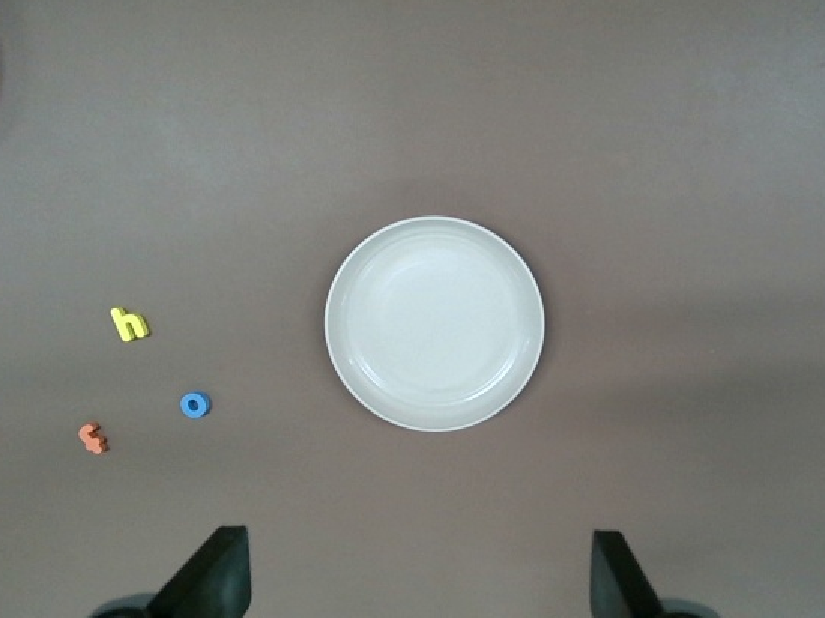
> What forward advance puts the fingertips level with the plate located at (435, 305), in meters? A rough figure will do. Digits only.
0.38
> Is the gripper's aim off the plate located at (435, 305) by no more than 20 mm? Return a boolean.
False
